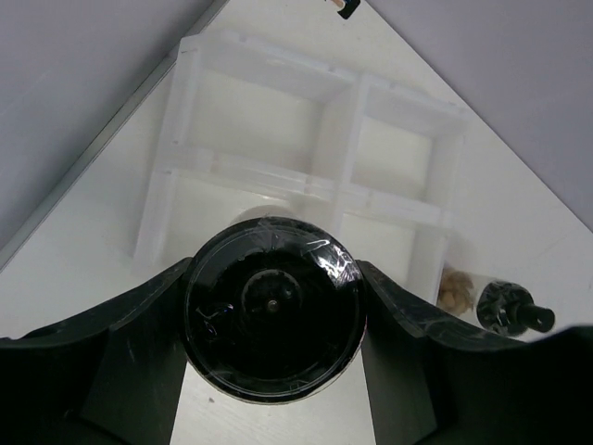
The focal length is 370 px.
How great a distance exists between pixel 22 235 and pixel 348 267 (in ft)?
1.219

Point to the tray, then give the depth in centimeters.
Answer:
[343, 176], 35.3 centimeters

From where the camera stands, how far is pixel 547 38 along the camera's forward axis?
0.357 metres

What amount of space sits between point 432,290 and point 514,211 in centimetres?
19.3

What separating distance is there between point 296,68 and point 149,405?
33.6 centimetres

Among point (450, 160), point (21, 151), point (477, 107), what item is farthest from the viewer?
point (477, 107)

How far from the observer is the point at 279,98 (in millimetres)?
419

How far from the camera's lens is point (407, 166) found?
0.465m

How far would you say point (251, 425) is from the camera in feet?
1.379

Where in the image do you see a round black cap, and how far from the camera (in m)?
[273, 320], 0.117 m

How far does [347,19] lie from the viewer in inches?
17.32

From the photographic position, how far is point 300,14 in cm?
42.5

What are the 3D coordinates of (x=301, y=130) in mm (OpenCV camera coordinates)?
(14, -112, 427)

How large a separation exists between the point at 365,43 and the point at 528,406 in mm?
478

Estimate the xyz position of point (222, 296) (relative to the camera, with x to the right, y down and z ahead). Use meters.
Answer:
(-0.021, 0.022, 0.116)

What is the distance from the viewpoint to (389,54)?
0.456 meters

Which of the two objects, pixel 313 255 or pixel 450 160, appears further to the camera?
pixel 450 160

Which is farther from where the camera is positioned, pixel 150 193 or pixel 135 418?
pixel 150 193

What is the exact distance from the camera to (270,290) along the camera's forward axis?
11.6 centimetres
